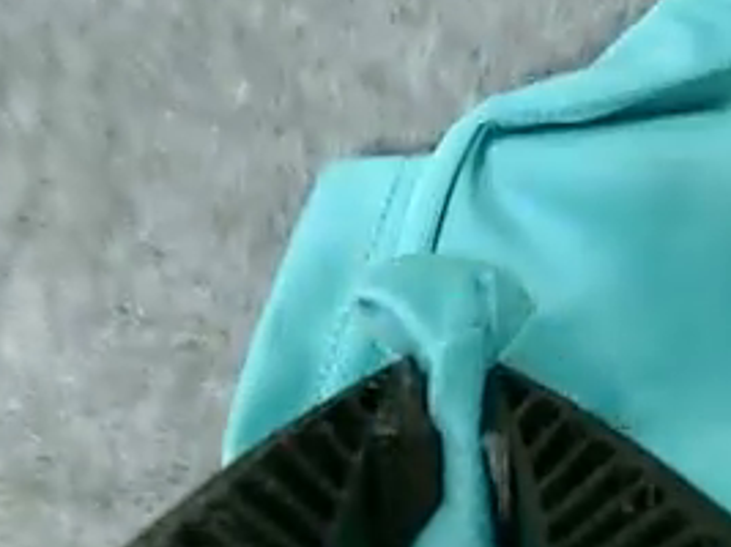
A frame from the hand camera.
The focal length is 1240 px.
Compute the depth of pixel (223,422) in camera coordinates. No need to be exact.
That's 21cm.

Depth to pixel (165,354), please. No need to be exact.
Roughly 21cm from the viewpoint.

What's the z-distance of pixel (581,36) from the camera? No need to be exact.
Maybe 19cm.

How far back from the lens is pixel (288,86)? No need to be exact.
Around 20cm.

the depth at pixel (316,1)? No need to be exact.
It's about 19cm away.

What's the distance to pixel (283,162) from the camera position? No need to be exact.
Roughly 20cm from the viewpoint.

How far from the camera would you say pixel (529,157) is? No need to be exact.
Pixel (529,157) sits about 18cm away.

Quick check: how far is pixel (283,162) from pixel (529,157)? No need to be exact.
About 4cm, straight-line.

